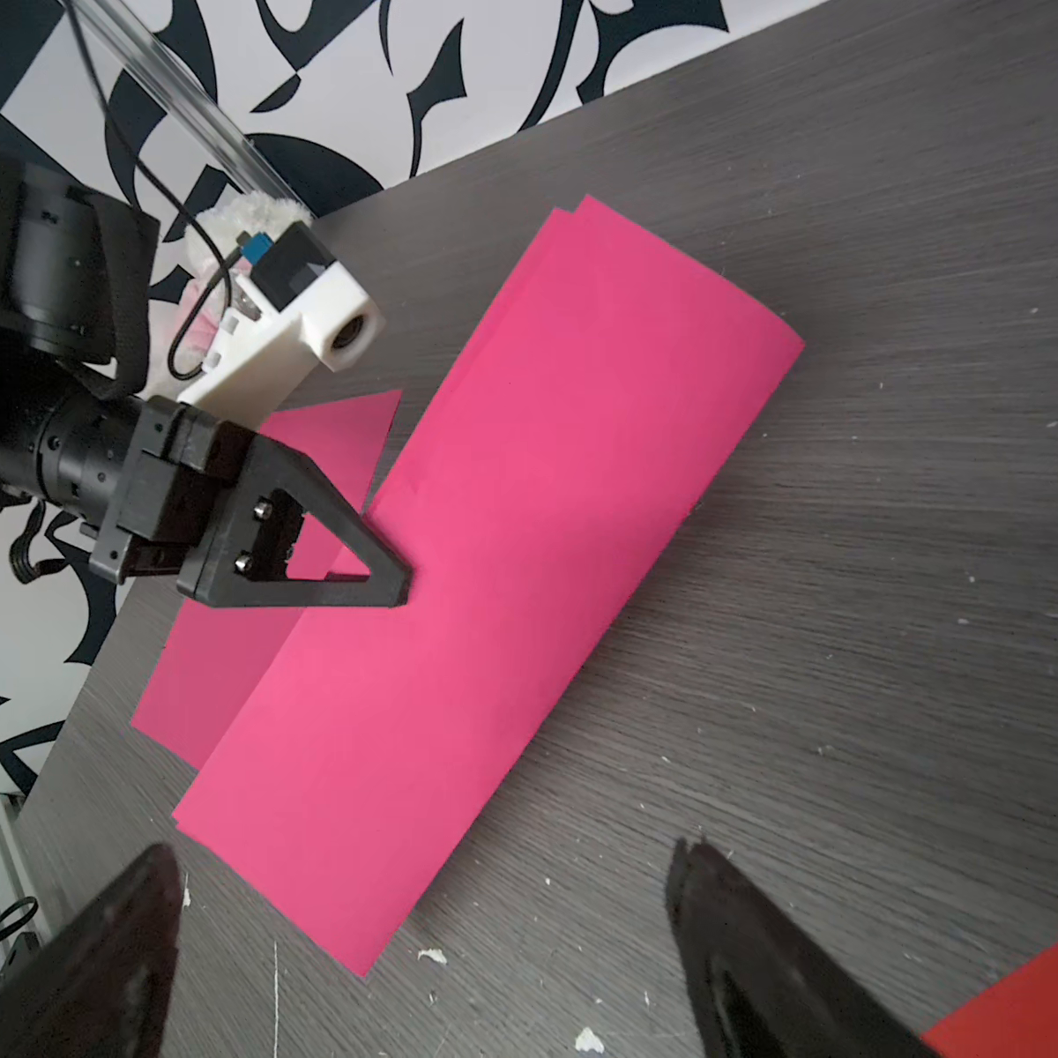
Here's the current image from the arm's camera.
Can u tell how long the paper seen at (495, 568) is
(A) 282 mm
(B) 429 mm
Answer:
A
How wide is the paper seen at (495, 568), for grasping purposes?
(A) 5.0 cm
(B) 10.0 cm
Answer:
B
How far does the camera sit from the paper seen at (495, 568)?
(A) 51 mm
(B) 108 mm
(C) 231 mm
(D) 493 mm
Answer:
C
